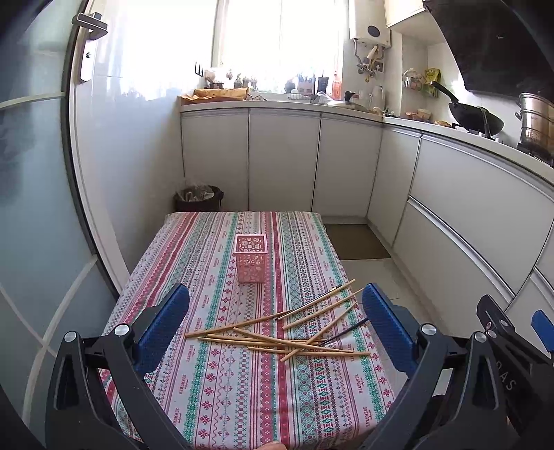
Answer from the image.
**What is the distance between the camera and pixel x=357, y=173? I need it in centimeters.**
Roughly 123.6 cm.

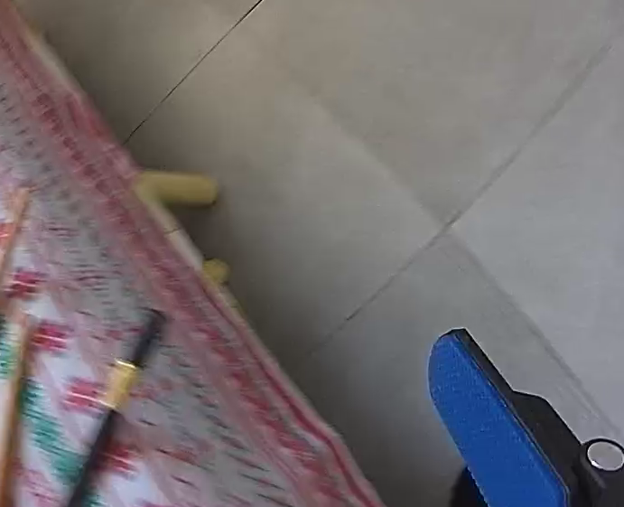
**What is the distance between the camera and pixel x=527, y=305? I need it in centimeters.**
Roughly 45.4 cm.

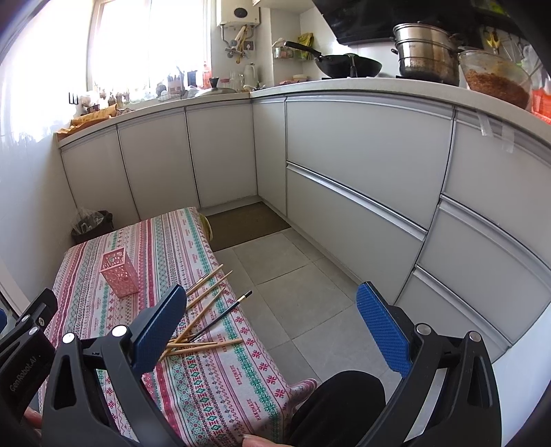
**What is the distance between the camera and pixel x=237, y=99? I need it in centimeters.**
Roughly 106.7 cm.

